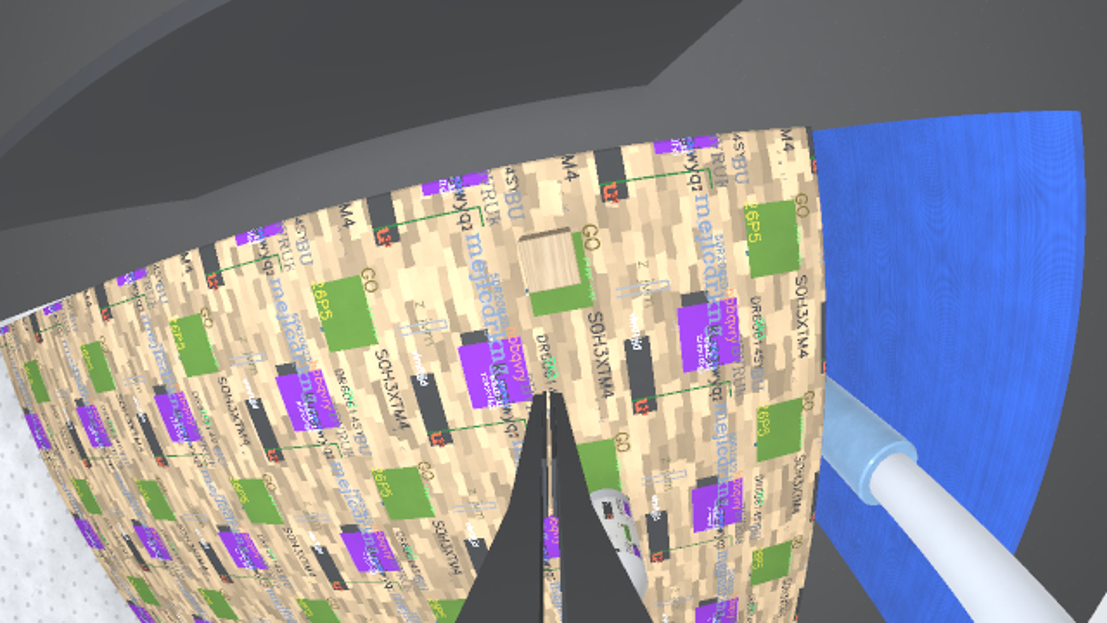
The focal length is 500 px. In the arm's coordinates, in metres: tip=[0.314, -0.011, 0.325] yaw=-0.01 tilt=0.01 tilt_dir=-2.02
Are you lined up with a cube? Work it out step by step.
Cube: pixel (549, 260)
Where the gripper would land: (547, 261)
Offset right in the image ≈ 0.001 m
Offset up in the image ≈ 0.001 m
Image right, in the arm's axes = (cos(yaw), sin(yaw)) = (cos(-0.01), sin(-0.01)) = (1.000, -0.010)
Image up, in the arm's axes = (-sin(yaw), cos(yaw)) = (0.010, 1.000)
Move = offset right · image right + offset up · image up = 0.001 · (1.000, -0.010) + 0.001 · (0.010, 1.000) = (0.001, 0.001) m
New position = tip + move = (0.314, -0.011) + (0.001, 0.001) = (0.315, -0.010) m
Distance to move = √(0.001² + 0.001²) = 0.001 m
Lined up (within 0.02 m)? 0.001 < 0.02, so yes
